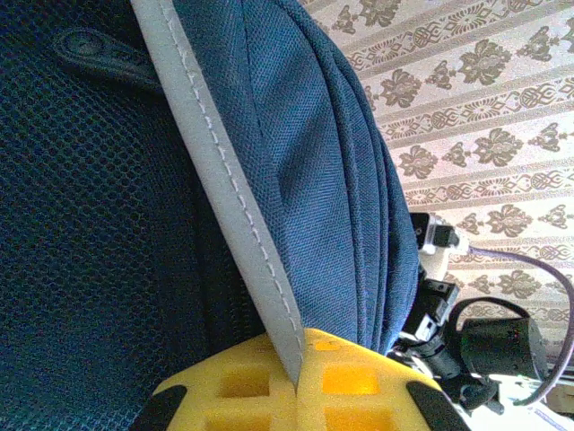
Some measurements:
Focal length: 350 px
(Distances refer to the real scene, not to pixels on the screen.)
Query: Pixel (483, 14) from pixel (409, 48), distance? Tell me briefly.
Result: Close to 0.114 m.
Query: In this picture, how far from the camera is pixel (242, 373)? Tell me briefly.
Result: 0.072 m or so.
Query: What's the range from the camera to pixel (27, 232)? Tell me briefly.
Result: Close to 0.069 m.
